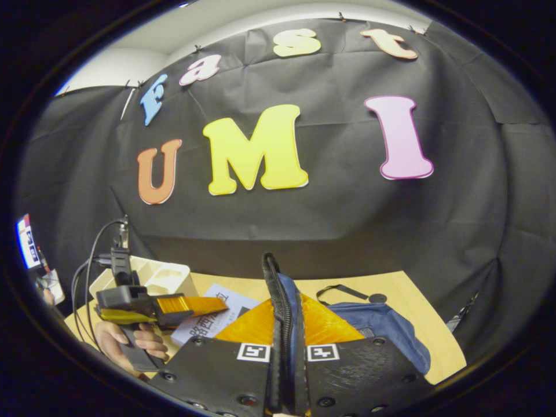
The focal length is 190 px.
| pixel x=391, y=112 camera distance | 16.5 in. |
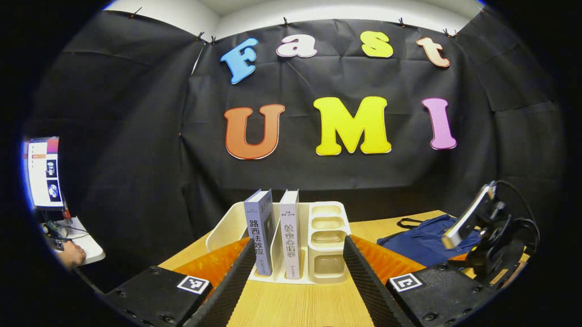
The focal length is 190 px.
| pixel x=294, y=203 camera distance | 13.0 in. |
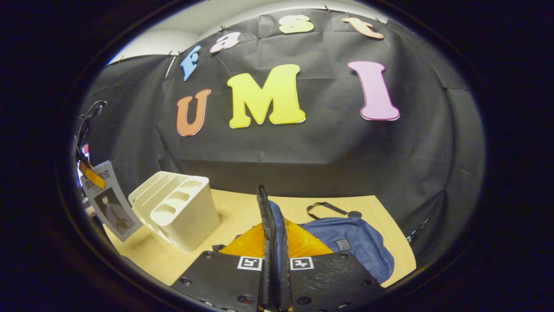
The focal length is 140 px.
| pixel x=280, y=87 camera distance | 19.5 in. |
